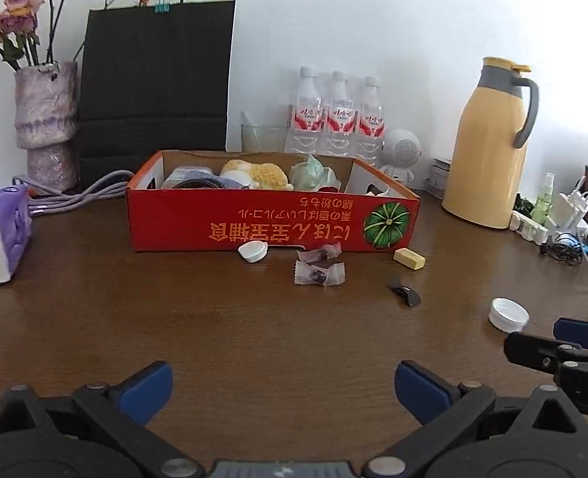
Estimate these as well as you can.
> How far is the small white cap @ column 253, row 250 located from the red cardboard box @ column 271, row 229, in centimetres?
~3.2 centimetres
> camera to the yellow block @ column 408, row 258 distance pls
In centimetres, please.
~38.7 centimetres
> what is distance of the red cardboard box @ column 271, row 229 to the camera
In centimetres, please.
~37.6 centimetres
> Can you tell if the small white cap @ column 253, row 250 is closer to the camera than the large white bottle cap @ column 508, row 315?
no
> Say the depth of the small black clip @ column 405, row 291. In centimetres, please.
~32.8 centimetres
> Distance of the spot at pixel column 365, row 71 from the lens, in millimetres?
~649 millimetres
